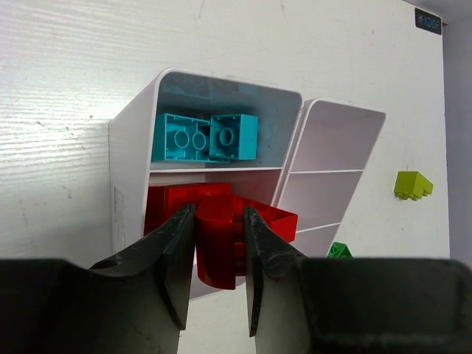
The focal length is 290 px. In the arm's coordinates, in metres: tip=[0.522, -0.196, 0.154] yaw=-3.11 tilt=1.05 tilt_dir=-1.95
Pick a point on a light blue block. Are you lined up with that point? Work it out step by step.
Light blue block: at (233, 132)
Going straight down, the gripper lands at: (220, 212)
Offset right in the image ≈ 0.040 m
Offset up in the image ≈ 0.054 m
Image right, in the arm's axes = (cos(yaw), sin(yaw)) = (cos(-3.11), sin(-3.11)) = (-1.000, -0.032)
Image up, in the arm's axes = (-sin(yaw), cos(yaw)) = (0.032, -1.000)
Move = offset right × image right + offset up × image up = 0.040 × (-1.000, -0.032) + 0.054 × (0.032, -1.000) = (-0.038, -0.055) m
Goal = tip + move = (0.522, -0.196) + (-0.038, -0.055) = (0.484, -0.251) m
Length of the move = √((-0.038)² + (-0.055)²) = 0.067 m
Lined up (within 0.02 m)? 0.067 ≥ 0.02, so no
